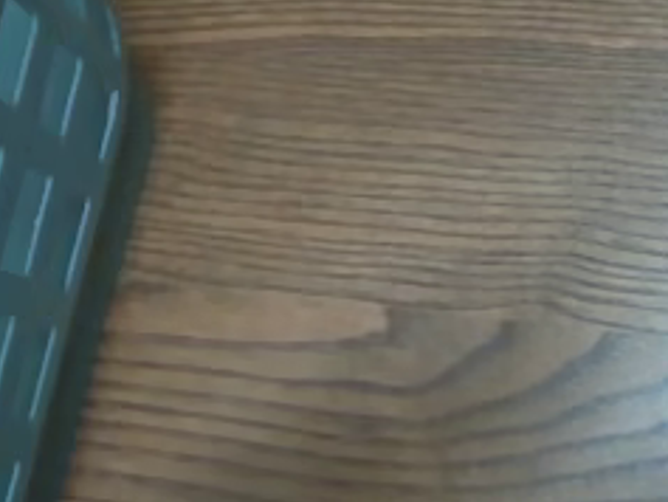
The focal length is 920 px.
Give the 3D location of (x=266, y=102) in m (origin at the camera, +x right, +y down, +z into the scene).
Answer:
(-0.021, -0.048, 0.309)

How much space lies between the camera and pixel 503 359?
0.270 meters

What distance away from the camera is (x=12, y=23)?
216 millimetres

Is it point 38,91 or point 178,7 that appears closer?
point 38,91

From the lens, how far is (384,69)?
300 mm

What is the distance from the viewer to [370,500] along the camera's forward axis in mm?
272

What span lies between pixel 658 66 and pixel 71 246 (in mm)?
179

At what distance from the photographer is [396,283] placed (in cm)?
28.4

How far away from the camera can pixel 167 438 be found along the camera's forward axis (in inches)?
11.57

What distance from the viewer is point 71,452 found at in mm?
301

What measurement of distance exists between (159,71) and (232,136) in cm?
3.6

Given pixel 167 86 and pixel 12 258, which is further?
pixel 167 86

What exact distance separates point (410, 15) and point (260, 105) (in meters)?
0.057

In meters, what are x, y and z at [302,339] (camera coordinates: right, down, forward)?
(-0.008, 0.028, 0.288)

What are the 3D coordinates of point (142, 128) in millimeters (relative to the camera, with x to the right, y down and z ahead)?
(-62, -40, 320)

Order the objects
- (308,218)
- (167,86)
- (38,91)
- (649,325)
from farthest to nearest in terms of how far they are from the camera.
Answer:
(167,86) > (308,218) > (649,325) > (38,91)

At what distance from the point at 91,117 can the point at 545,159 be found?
0.427 feet

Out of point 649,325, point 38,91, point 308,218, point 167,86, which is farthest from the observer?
point 167,86

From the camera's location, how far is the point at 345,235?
292 mm

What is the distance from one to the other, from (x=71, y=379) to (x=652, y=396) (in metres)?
0.172

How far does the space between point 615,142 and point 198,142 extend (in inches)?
5.33

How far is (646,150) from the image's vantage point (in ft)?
0.887

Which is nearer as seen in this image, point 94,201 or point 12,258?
point 12,258
